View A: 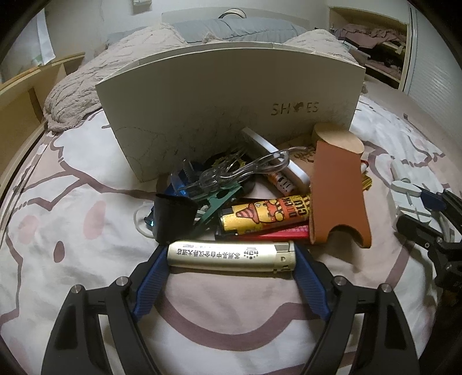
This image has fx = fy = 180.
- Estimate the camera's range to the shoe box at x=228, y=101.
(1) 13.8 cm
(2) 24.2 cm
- 1
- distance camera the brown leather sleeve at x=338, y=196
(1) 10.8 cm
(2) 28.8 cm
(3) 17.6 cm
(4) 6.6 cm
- 1
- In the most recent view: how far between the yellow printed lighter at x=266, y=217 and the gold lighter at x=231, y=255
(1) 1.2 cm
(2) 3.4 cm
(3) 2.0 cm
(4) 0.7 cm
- 2
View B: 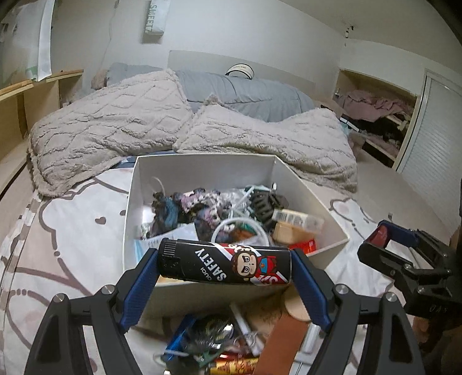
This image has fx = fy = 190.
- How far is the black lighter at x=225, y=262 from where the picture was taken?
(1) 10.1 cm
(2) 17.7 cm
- 1
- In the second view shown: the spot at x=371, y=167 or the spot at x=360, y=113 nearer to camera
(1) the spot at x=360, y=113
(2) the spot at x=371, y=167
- 2
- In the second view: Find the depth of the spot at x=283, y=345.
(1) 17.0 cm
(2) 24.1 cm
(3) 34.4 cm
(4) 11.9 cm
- 1
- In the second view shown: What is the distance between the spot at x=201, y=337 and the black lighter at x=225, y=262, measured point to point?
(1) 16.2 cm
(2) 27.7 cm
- 1
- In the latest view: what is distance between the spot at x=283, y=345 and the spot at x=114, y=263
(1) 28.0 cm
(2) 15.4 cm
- 1
